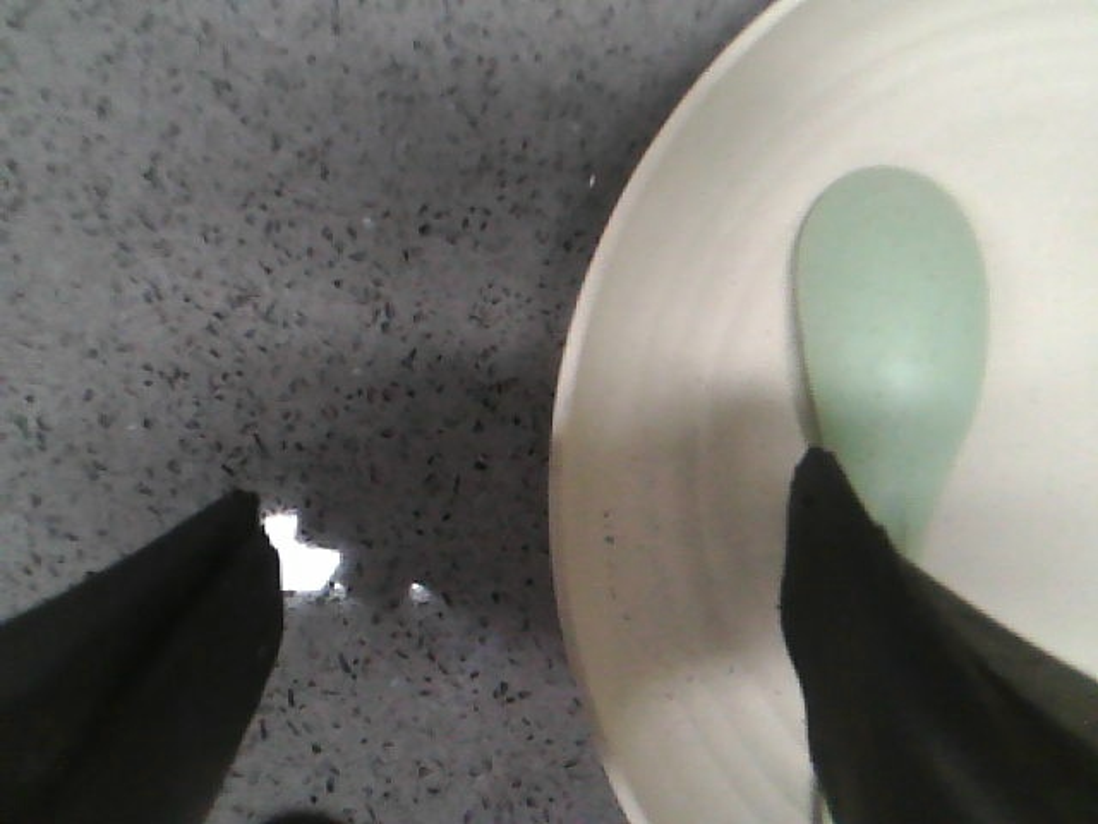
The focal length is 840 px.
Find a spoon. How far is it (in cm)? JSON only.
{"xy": [892, 328], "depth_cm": 16.6}
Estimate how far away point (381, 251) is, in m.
0.172
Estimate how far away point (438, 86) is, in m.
0.173
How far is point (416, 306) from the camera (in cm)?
17.2
